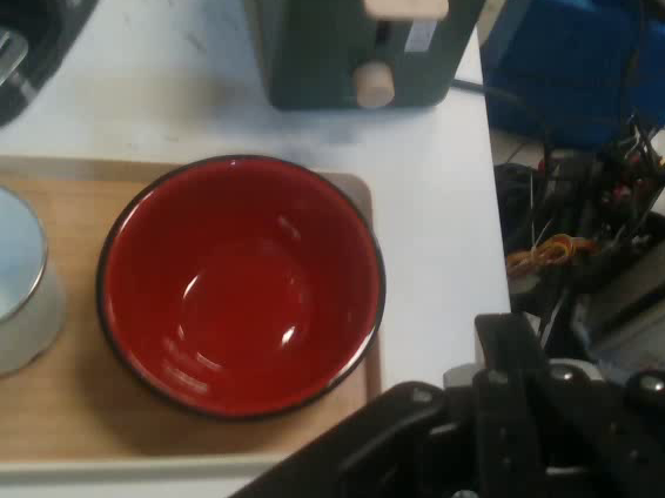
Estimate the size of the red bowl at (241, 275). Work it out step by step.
True size ≈ 15.5 cm
Edges: (98, 286), (384, 286)
Size in pixels = 384 - 98 = 286 px
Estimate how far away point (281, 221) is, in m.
0.447
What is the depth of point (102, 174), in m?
0.461
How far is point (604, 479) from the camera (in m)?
0.106
